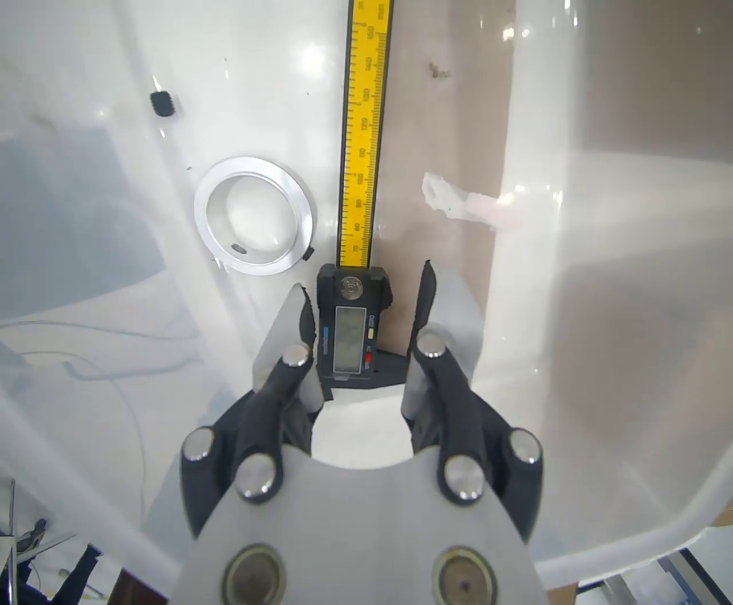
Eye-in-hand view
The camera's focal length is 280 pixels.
the point at (327, 529) distance to camera ... 5.0 cm
the point at (555, 44) camera distance ... 10.0 cm
the point at (166, 278) camera distance ... 13.2 cm
3D dist the point at (166, 278) to the point at (636, 274) ... 20.6 cm
